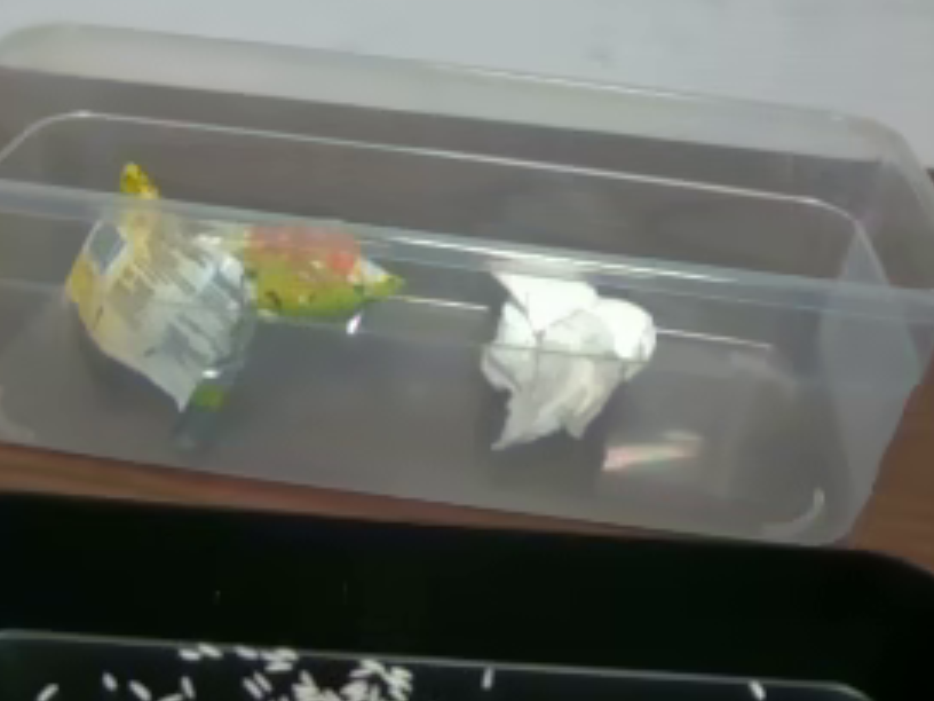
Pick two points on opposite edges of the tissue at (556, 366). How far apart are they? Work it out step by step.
Actual size: about 4.2 cm
Opposite edges: (481, 358), (631, 374)
Size in pixels = sqrt((631 - 481)^2 + (374 - 358)^2) = 151 px
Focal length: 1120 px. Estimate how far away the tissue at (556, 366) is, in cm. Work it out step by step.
Distance = focal length * actual size / size in pixels = 1120 * 4.2 / 151 = 31.2 cm
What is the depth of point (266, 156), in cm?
42.7
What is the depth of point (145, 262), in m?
0.307
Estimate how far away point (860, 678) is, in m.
0.298
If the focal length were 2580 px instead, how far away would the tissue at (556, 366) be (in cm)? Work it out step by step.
Distance = focal length * actual size / size in pixels = 2580 * 4.2 / 151 = 71.8 cm
